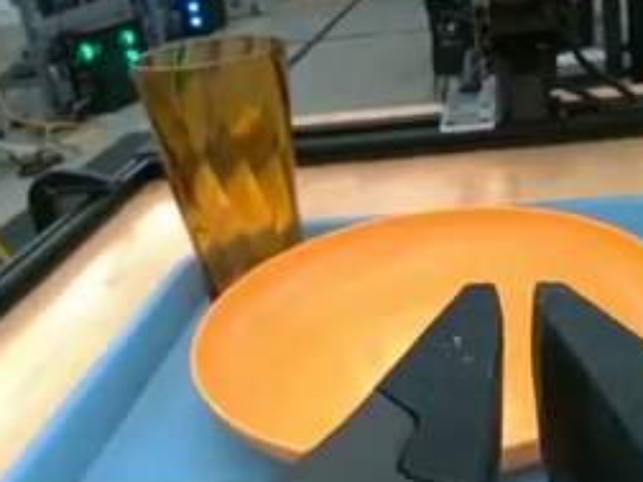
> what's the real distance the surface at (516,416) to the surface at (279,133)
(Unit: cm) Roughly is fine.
The Euclidean distance from the surface at (516,416) to the surface at (279,133) measures 23 cm.
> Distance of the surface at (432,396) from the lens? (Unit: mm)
The surface at (432,396) lies at roughly 74 mm from the camera.
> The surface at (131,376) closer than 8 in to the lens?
No
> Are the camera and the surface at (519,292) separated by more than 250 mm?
Yes
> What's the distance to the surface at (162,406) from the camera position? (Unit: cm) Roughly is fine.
The depth of the surface at (162,406) is 46 cm.
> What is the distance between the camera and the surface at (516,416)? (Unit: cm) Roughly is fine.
From the viewpoint of this photo, the surface at (516,416) is 38 cm away.
